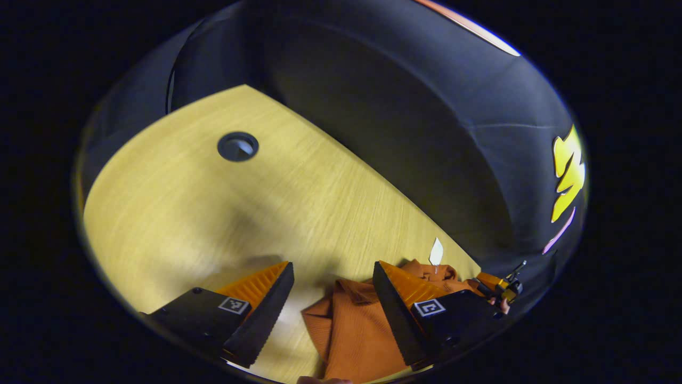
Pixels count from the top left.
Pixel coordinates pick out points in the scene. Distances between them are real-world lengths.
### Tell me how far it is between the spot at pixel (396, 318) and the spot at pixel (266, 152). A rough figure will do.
26cm

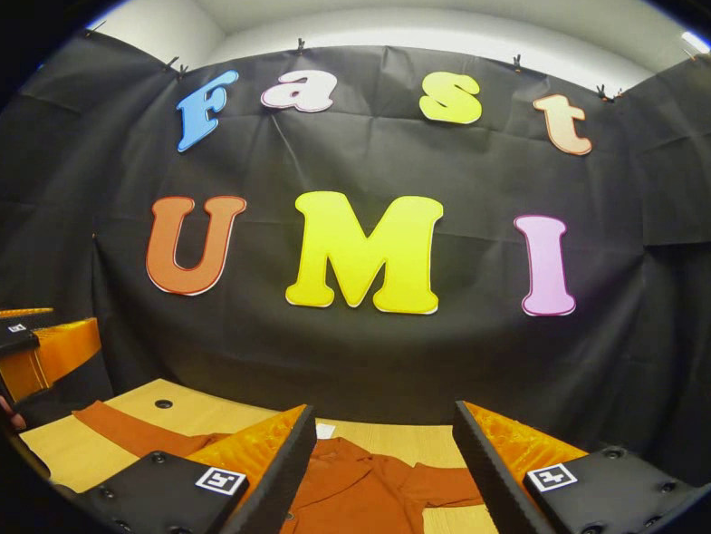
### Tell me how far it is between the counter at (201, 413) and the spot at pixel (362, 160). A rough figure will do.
89cm

